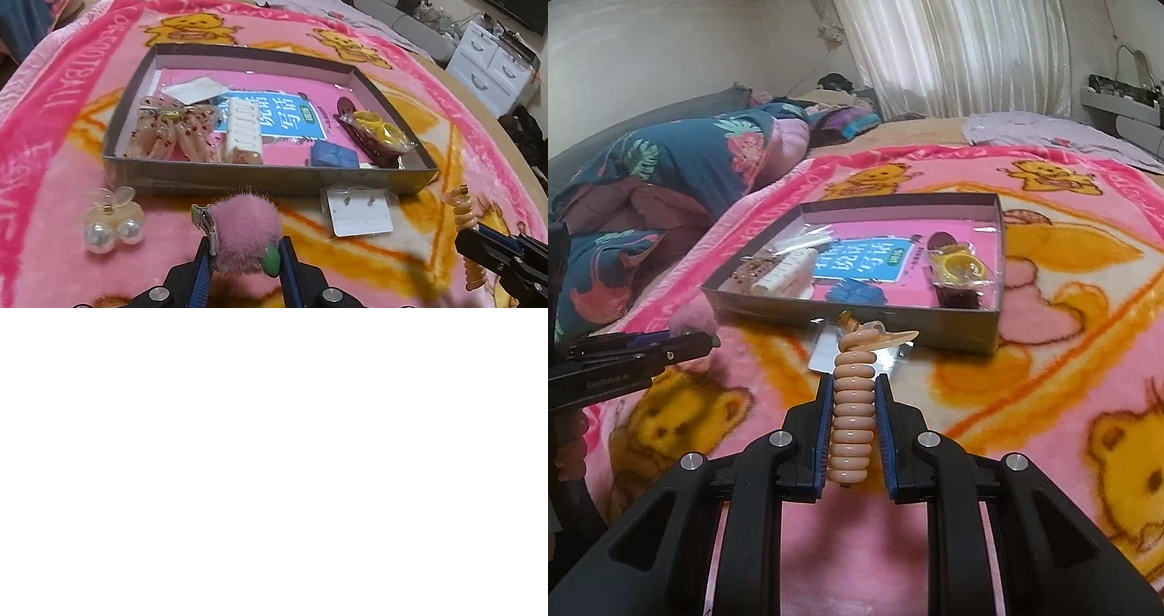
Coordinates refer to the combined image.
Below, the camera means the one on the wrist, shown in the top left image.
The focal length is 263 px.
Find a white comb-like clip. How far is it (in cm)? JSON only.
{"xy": [245, 143], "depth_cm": 18.5}
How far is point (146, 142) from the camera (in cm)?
19.3
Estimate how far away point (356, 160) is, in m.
0.215
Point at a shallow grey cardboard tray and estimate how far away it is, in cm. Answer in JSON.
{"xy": [270, 177], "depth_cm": 18.5}
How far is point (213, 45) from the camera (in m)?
0.318
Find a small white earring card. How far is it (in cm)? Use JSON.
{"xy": [362, 213], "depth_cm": 20.0}
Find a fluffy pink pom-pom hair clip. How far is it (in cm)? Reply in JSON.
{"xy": [245, 230], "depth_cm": 10.1}
